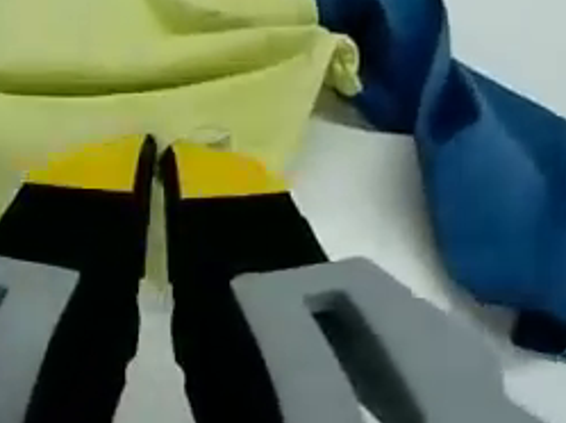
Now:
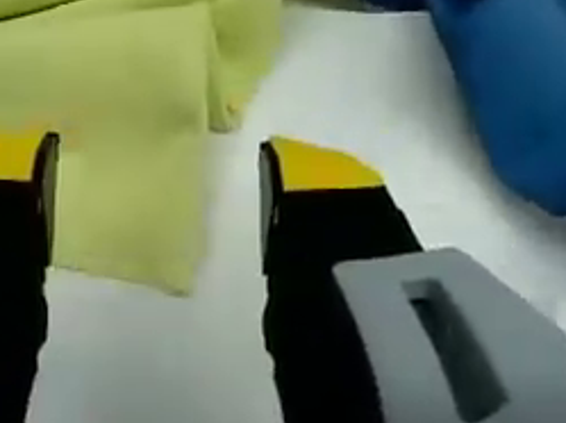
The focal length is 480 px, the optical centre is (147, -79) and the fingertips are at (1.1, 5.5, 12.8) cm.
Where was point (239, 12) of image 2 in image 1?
[272, 124]
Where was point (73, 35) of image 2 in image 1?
[117, 121]
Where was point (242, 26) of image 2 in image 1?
[272, 136]
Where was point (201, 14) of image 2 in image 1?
[239, 122]
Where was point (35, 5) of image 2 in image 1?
[83, 87]
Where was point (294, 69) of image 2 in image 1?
[305, 169]
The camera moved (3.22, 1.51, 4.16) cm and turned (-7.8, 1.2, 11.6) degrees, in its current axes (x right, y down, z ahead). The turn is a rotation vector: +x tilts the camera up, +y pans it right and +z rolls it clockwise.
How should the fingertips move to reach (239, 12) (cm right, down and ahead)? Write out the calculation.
Match in image 1: (272, 124)
Lens distortion: too large to triangulate
Estimated depth ≈ 16.4 cm
Right of the camera = (x - centre x) * depth / focal length = (239 - 147) * 16.4 / 480 = 3.1 cm
Down from the camera = (y - centre y) * depth / focal length = (12 - (-79)) * 16.4 / 480 = 3.1 cm
Offset = (right, down, depth) - fingertips = (3.1, 3.1, 16.4) - (1.1, 5.5, 12.8) = (2.0, -2.4, 3.6) cm
Would closing now pinch that exact spot? no
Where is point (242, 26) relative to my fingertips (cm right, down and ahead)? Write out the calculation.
Match in image 1: (272, 136)
Lens distortion: too large to triangulate
Estimated depth ≈ 16.4 cm
Right of the camera = (x - centre x) * depth / focal length = (242 - 147) * 16.4 / 480 = 3.2 cm
Down from the camera = (y - centre y) * depth / focal length = (26 - (-79)) * 16.4 / 480 = 3.6 cm
Offset = (right, down, depth) - fingertips = (3.2, 3.6, 16.4) - (1.1, 5.5, 12.8) = (2.1, -1.9, 3.6) cm
Would closing now pinch that exact spot? no
